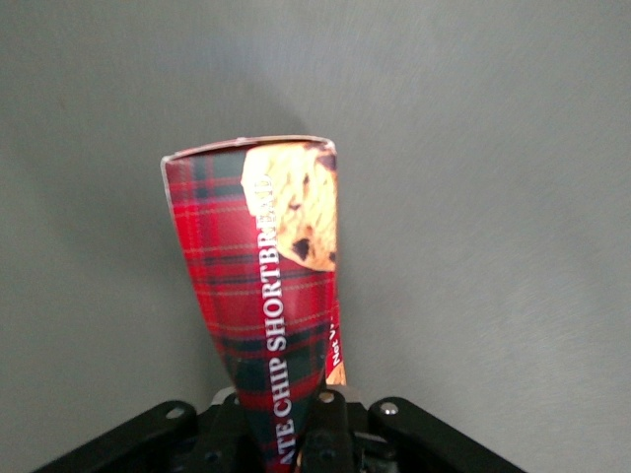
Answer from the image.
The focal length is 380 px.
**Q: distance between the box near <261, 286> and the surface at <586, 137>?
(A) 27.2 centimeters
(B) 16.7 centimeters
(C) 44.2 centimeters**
B

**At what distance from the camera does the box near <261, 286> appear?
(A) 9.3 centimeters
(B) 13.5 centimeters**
A

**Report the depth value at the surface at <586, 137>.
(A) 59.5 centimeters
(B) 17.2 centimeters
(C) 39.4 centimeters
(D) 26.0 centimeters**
B

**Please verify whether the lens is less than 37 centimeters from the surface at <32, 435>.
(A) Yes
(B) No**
A

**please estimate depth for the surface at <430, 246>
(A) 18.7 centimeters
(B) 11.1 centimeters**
A

